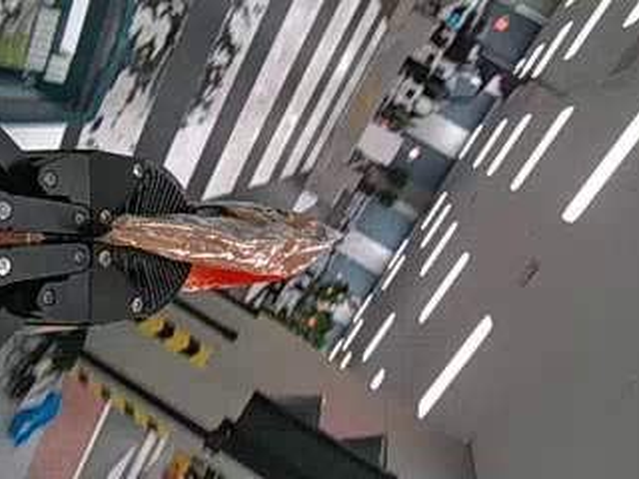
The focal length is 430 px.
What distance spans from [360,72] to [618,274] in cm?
419.7

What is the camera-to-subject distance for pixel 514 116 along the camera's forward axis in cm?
909.1

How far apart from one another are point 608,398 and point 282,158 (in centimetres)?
362.7

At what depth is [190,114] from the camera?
249.5cm

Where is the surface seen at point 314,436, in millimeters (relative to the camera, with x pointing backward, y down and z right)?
(-1820, 829, -21)

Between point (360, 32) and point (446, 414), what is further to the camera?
point (360, 32)

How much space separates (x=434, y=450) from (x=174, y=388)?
176.5 centimetres

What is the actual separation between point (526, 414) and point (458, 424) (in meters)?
0.895

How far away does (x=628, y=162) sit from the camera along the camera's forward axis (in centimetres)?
335.1

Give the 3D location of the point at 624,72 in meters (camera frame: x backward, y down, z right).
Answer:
(-4.389, -1.731, 3.155)

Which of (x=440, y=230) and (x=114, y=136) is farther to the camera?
(x=440, y=230)

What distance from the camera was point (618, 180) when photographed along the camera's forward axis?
3346 millimetres

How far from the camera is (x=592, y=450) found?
208.2cm

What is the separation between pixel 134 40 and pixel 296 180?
14.015 ft

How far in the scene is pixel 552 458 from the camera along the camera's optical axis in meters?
2.300

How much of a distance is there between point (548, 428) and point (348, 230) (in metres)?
12.469

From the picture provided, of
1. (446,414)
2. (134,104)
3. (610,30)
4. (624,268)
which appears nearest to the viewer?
(134,104)

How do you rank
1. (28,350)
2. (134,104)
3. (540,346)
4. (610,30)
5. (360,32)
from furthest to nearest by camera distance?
(610,30) > (360,32) > (540,346) > (28,350) > (134,104)

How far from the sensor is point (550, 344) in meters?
2.946

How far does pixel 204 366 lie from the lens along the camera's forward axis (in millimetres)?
2629

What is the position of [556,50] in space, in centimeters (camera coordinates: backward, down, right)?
(-876.0, -389.6, 487.4)

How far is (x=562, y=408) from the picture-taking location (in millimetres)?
2457
